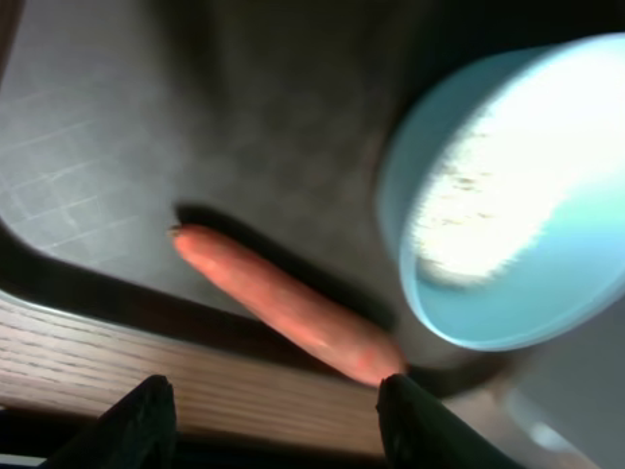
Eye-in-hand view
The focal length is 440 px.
### Which vertical edge of the picture, right or left, is nearest to the bowl @ (x=609, y=85)?
A. left
B. right
B

### Tapping the bowl @ (x=609, y=85) on its right edge sends it which way, away from the centre or toward the centre of the image?
A. toward the centre
B. away from the centre
A

